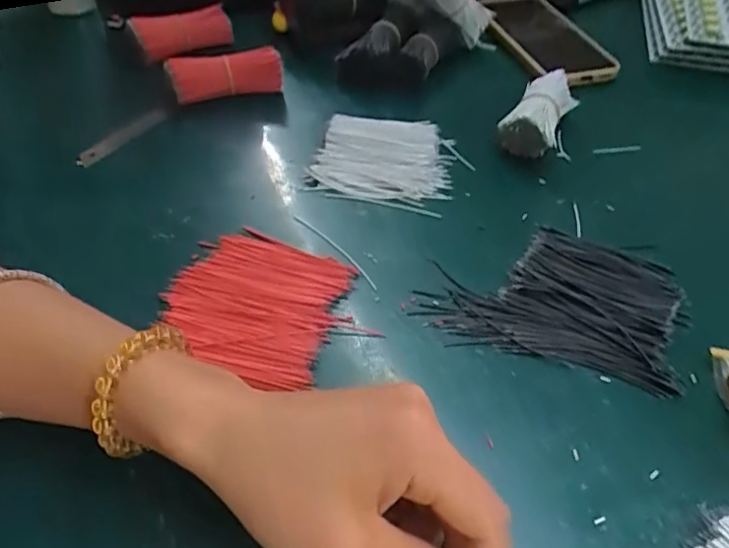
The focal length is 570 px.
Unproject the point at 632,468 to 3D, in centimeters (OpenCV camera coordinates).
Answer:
(12.4, 9.0, 26.1)

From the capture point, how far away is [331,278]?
0.329m

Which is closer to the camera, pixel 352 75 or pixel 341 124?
pixel 341 124

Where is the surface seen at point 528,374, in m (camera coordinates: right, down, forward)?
(0.085, 0.052, 0.295)

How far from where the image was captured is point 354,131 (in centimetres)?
42.9

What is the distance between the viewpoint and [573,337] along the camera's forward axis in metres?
0.306

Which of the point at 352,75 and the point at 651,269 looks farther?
the point at 352,75

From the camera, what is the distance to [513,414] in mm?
277

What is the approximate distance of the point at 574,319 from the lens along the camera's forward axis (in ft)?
1.018

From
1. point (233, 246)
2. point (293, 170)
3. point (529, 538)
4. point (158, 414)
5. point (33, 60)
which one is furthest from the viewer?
point (33, 60)

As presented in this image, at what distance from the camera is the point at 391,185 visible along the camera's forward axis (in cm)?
40.2

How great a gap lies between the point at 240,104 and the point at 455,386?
0.285 metres

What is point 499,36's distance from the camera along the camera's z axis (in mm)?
573

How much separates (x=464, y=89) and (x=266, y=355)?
396 millimetres

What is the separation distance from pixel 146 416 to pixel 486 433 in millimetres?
153

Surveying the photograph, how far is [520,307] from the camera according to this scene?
31.7cm

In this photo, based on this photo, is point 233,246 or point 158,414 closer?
point 158,414

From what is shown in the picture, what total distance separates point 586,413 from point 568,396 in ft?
0.038

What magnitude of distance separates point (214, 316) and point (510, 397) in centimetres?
16.0

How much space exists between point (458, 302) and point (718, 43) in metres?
0.428

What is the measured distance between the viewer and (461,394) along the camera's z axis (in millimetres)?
283

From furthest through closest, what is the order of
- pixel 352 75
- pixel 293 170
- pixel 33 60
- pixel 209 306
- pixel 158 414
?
pixel 33 60 > pixel 352 75 > pixel 293 170 > pixel 209 306 > pixel 158 414

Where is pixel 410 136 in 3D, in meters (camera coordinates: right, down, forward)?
(0.035, -0.104, 0.429)
